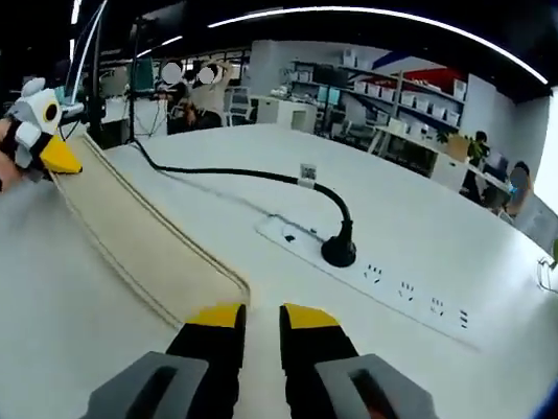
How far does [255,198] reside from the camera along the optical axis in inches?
11.71

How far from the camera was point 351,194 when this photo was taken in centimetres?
36.1

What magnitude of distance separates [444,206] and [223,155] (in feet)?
1.706

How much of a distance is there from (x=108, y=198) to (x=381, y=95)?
16.110 feet

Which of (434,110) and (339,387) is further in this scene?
(434,110)

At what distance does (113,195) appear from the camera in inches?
5.87

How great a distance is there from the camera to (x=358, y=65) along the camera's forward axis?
3.886 meters

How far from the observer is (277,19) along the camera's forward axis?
3604mm

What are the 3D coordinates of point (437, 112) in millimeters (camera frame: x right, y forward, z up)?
(3167, 3200, 1873)

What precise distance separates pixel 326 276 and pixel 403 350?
0.101 metres

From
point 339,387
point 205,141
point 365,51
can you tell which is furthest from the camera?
point 365,51

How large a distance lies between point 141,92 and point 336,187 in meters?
1.591

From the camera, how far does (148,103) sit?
1409mm

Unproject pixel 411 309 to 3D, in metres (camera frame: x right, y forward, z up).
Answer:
(0.125, 0.164, -0.094)

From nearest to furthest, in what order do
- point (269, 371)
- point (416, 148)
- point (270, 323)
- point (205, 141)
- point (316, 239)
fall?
1. point (269, 371)
2. point (270, 323)
3. point (316, 239)
4. point (205, 141)
5. point (416, 148)

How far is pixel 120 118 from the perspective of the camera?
1408 mm

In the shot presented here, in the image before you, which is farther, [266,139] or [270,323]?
[266,139]

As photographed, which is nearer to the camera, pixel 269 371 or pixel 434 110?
pixel 269 371

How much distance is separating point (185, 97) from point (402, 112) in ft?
13.010

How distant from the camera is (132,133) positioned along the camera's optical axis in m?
1.333

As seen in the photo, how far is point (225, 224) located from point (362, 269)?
6.02 inches

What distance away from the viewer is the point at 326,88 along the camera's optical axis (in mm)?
3168

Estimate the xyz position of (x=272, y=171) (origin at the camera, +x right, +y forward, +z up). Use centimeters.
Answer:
(-1.2, 39.5, 6.8)
